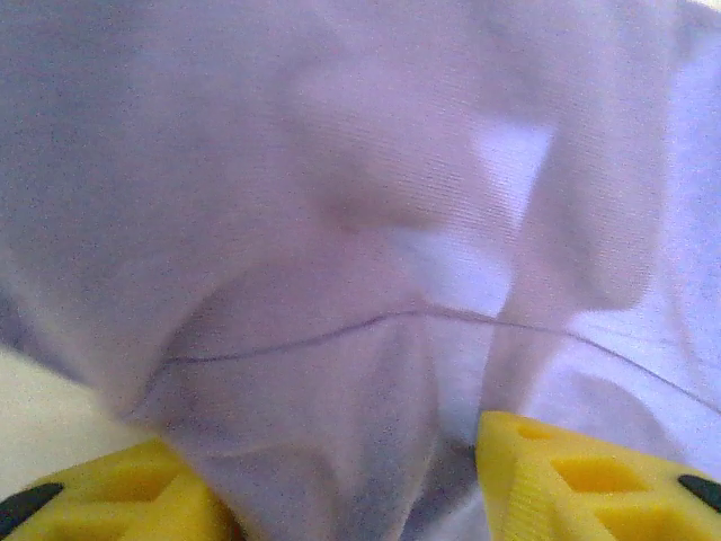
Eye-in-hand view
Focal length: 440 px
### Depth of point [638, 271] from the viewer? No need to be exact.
0.10 m.

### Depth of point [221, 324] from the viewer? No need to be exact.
0.09 m.

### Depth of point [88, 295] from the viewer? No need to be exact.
0.08 m.

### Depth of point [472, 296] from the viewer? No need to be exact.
0.09 m.

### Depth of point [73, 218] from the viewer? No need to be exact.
0.08 m.

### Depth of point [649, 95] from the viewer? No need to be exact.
0.10 m.

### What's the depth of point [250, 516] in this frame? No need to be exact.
0.08 m.

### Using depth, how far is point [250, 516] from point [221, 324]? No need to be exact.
0.03 m.

